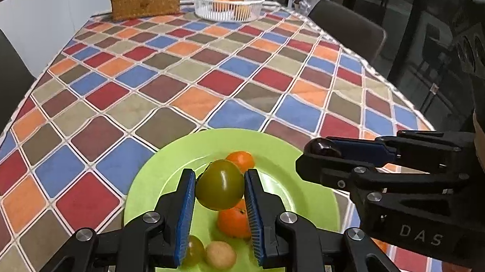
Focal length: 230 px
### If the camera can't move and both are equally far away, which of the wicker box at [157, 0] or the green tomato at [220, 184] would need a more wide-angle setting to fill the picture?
The wicker box.

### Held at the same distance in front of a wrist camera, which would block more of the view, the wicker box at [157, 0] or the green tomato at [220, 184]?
The wicker box.

